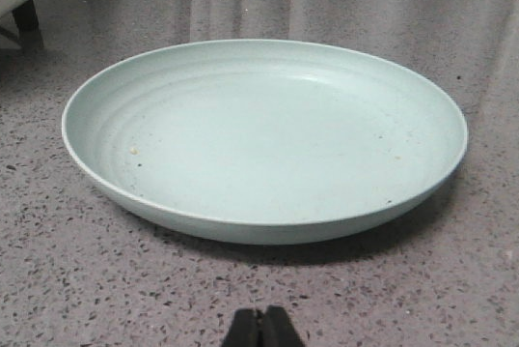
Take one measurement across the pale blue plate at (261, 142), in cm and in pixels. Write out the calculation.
Physical size ≈ 18.0 cm
Edges: (65, 141), (466, 141)
Size in pixels = 466 - 65 = 401 px
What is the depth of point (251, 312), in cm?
10.9
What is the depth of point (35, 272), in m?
0.185
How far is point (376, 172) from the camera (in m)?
0.243
